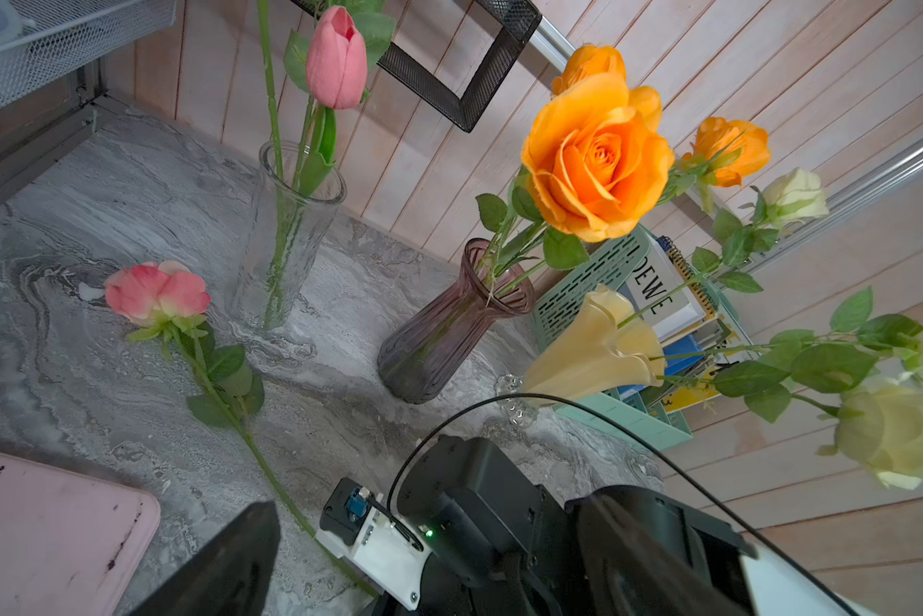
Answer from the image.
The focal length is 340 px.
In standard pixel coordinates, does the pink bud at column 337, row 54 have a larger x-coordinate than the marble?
yes

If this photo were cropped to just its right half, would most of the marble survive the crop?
no

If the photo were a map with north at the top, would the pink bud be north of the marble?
yes

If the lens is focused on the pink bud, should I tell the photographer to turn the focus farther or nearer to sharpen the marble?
farther

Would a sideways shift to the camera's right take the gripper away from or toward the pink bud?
away from

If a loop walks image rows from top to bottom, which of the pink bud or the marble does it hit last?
the marble

